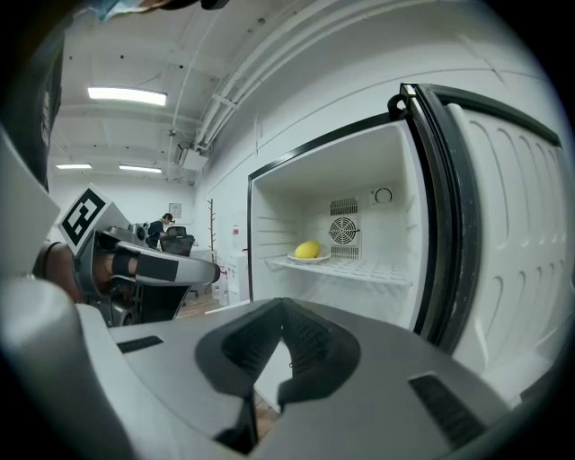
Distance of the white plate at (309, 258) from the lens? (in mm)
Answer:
It's 339 millimeters away.
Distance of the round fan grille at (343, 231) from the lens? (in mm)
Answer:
It's 397 millimeters away.
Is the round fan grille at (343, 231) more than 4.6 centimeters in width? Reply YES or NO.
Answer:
YES
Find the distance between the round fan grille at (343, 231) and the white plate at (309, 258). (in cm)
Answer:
My estimate is 15 centimeters.
